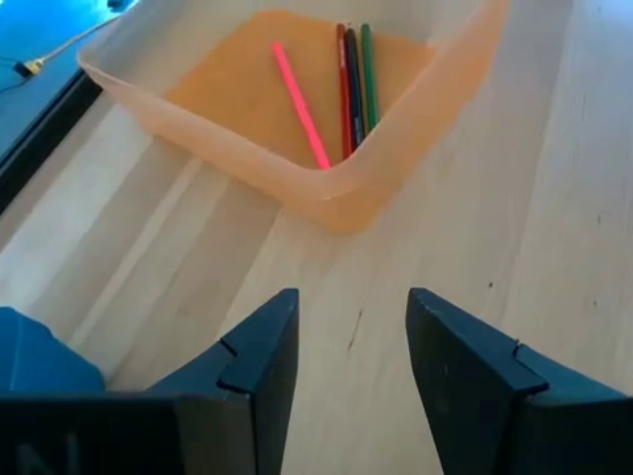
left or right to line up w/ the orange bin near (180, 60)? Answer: left
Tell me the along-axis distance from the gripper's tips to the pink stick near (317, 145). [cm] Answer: about 20.1 centimetres
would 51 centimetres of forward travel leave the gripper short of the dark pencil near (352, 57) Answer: no
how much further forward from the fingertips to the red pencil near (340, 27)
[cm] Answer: about 29.7 centimetres
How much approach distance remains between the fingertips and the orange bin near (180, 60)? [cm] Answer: about 30.8 centimetres
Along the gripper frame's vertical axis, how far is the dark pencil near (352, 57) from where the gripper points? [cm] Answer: up by 7.8 centimetres
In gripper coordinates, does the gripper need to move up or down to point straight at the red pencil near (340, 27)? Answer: up
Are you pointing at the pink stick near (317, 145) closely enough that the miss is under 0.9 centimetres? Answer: no
